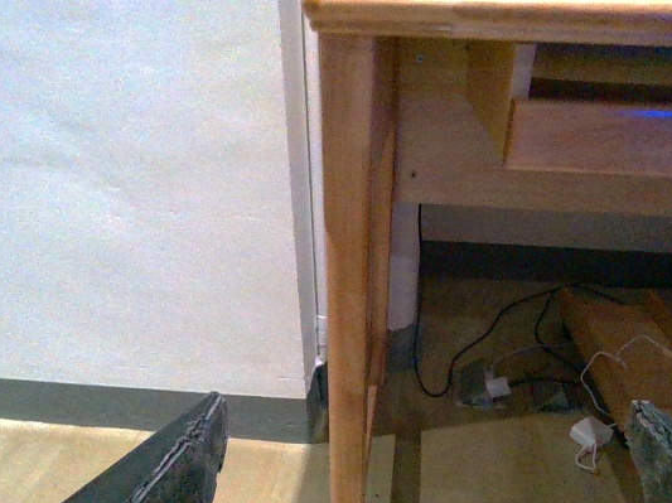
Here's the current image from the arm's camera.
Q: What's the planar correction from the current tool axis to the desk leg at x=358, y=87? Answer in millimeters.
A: 24 left / 28 up
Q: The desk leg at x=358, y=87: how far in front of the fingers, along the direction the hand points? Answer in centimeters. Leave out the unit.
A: 30.6
